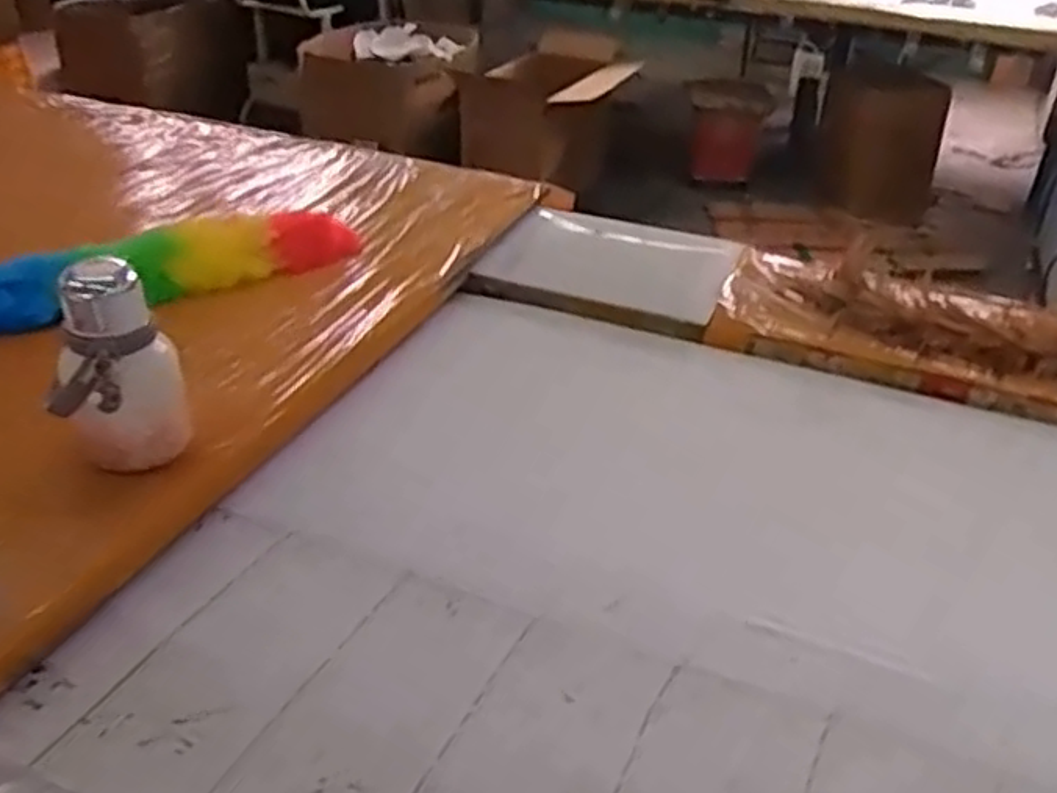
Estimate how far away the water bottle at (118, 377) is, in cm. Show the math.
Opposite edges: (92, 257), (135, 472)
Actual size ≈ 20.1 cm
Size in pixels = sqrt((135 - 92)^2 + (472 - 257)^2) = 219 px
Focal length ≈ 920 px
Depth = focal length * actual size / size in pixels = 920 * 20.1 / 219 = 84.4 cm
